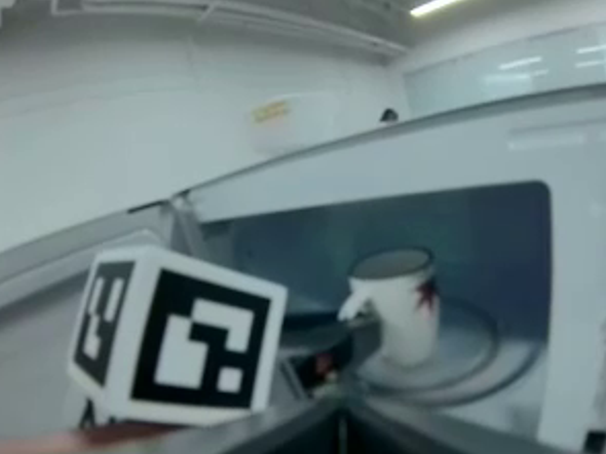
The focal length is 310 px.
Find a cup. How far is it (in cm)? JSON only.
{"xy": [395, 303], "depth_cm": 24.0}
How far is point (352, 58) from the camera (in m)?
4.44
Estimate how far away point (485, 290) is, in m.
0.35
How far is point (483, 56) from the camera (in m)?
4.19
